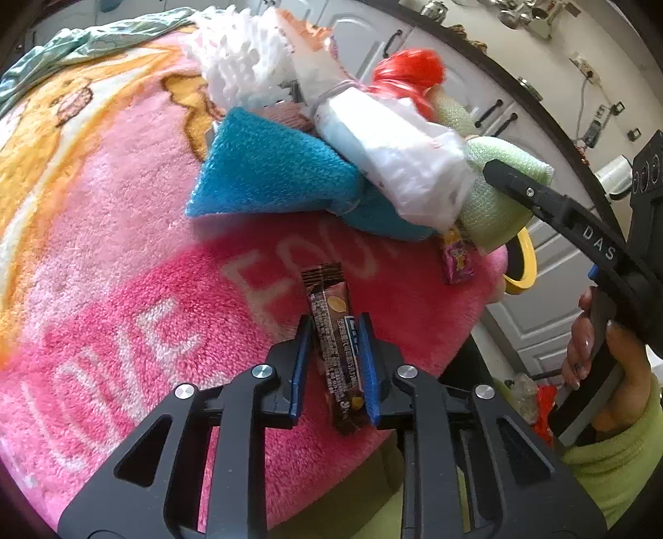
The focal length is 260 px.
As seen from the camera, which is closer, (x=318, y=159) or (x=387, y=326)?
(x=318, y=159)

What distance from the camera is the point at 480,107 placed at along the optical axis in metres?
0.555

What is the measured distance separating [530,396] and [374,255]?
1.119 metres

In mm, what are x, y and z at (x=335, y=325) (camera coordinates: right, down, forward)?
(2, 29, 118)

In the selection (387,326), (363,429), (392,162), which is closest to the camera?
(392,162)

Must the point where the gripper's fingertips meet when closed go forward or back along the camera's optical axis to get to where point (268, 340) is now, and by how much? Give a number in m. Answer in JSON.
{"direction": "back", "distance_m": 0.018}

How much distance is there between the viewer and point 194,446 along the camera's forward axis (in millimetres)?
50

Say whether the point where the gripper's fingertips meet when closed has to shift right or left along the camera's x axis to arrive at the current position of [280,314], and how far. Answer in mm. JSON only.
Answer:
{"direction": "left", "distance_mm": 25}

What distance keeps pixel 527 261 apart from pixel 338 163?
0.493 metres

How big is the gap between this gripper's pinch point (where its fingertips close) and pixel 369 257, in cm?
5.4

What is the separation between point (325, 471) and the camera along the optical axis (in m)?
0.091

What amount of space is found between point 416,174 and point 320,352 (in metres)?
0.086

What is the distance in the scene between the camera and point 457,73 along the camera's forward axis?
21.07 inches

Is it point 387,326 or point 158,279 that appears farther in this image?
point 387,326

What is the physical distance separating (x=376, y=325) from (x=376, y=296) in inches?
0.70

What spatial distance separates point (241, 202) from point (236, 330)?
0.057 m

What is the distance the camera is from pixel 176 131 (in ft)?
0.473

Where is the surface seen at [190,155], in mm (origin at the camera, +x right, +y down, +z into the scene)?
(-94, -72, 140)

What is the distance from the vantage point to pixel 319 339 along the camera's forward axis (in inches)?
4.55

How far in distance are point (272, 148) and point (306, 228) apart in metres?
0.066

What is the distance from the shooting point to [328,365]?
0.111 meters

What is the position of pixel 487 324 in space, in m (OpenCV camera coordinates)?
(0.670, 0.258, 0.930)

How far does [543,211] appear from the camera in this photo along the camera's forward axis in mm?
111

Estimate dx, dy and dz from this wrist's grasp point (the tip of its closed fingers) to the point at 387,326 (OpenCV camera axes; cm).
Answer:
(3.2, 0.1, 1.0)

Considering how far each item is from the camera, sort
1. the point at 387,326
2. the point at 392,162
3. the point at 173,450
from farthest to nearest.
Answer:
the point at 387,326 > the point at 392,162 > the point at 173,450

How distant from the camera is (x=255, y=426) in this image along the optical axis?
0.057 meters
